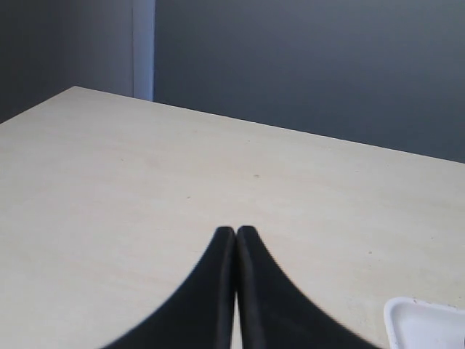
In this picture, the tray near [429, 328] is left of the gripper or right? right
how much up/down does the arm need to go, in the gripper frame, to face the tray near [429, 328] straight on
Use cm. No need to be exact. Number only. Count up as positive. -19
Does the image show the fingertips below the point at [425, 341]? no
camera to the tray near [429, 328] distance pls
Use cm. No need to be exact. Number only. 34
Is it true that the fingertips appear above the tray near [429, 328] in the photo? yes
